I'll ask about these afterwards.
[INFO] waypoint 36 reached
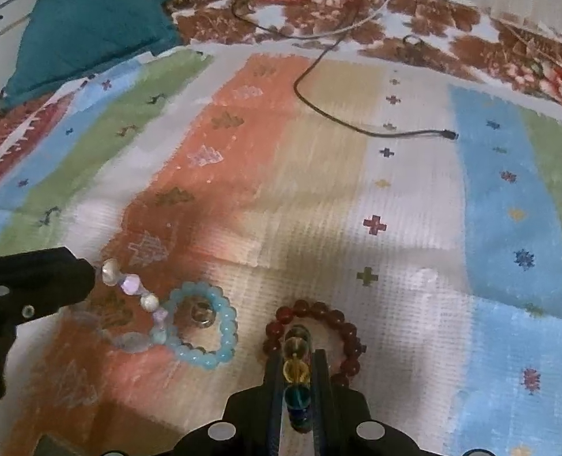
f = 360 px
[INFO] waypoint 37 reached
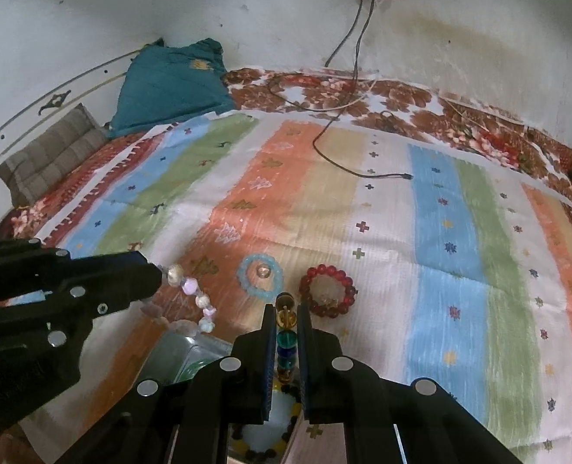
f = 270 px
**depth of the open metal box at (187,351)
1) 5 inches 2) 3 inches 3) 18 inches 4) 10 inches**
4) 10 inches

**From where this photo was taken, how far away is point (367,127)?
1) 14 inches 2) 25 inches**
2) 25 inches

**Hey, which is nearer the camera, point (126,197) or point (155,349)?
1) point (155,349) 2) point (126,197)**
1) point (155,349)

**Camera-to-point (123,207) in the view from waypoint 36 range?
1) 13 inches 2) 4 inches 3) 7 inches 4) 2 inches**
1) 13 inches

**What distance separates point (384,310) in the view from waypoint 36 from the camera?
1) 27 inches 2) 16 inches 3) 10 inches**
3) 10 inches

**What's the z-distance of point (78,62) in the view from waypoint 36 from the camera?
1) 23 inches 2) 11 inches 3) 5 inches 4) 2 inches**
1) 23 inches

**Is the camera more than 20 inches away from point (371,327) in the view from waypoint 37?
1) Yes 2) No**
2) No

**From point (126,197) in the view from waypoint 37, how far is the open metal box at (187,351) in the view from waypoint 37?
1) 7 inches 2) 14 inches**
2) 14 inches

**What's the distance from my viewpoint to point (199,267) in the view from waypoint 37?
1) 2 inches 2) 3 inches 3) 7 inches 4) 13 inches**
4) 13 inches

